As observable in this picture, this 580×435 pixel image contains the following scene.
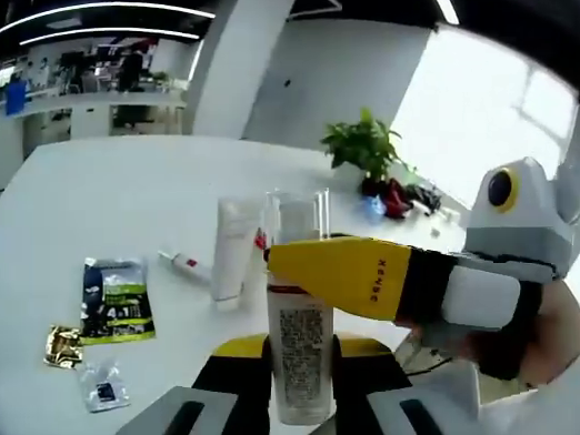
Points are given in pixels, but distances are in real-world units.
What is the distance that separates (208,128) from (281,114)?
1056 mm

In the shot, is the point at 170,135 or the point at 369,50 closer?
the point at 170,135

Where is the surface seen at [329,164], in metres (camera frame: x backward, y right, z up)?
(-1.413, 0.241, 0.326)

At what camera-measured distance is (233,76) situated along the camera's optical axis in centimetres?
233.3

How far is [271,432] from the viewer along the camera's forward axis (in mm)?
186

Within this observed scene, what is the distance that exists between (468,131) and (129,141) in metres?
2.458

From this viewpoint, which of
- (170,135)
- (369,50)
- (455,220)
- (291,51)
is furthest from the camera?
(291,51)

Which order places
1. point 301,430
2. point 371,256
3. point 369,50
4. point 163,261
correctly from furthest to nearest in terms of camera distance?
point 369,50, point 163,261, point 301,430, point 371,256

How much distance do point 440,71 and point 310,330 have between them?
2617mm

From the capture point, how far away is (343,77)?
2.382 meters

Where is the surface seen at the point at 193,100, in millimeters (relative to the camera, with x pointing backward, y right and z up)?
(-2374, -1131, 1403)

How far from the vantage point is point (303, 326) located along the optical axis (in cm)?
9.3

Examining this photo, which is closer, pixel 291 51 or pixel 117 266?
pixel 117 266

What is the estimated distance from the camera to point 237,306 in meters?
0.338

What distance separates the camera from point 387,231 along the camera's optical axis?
811 mm

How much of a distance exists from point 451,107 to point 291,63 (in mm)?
2206

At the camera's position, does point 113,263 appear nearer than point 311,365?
No

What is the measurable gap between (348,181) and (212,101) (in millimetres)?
2158

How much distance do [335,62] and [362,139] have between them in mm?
2189

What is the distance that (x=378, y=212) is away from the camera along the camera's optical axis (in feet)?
2.623

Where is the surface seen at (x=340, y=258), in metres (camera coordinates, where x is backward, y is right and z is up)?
(-0.075, 0.016, -0.013)

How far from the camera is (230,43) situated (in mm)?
2023

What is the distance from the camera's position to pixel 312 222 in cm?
9.4
